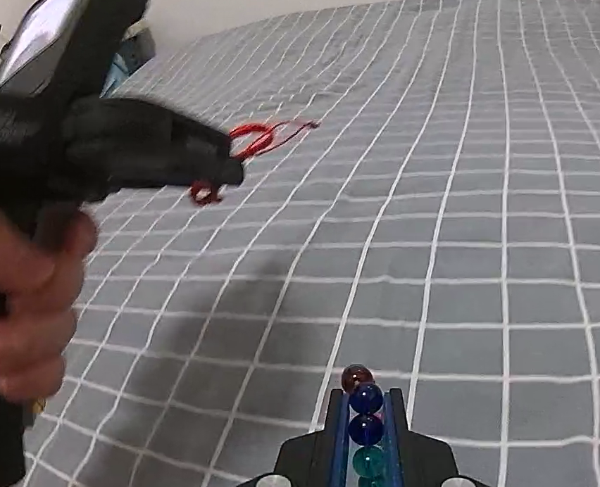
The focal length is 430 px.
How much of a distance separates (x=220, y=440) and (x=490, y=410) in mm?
147

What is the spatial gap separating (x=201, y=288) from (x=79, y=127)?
0.23m

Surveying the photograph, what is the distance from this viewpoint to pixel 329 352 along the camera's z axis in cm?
25.0

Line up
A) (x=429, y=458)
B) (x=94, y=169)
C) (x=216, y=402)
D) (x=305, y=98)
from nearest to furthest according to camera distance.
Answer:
(x=429, y=458)
(x=94, y=169)
(x=216, y=402)
(x=305, y=98)

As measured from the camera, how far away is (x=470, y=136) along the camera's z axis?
44.4 centimetres

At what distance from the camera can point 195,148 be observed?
162 mm

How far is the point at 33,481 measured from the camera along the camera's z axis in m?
0.23

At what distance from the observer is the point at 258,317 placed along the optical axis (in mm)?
291

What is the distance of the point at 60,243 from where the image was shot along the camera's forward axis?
0.14 m

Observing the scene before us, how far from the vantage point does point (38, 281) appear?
0.13 metres

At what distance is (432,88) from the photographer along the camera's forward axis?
613 mm

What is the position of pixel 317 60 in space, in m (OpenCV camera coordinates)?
(0.027, -0.404, 0.896)

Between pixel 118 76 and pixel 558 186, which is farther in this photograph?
pixel 118 76

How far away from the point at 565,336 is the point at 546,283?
4.3cm

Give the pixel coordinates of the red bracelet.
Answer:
[260, 138]

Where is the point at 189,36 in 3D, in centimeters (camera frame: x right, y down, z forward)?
(-40.2, -71.8, 135.0)

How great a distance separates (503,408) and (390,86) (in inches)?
22.68

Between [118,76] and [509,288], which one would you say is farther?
[118,76]
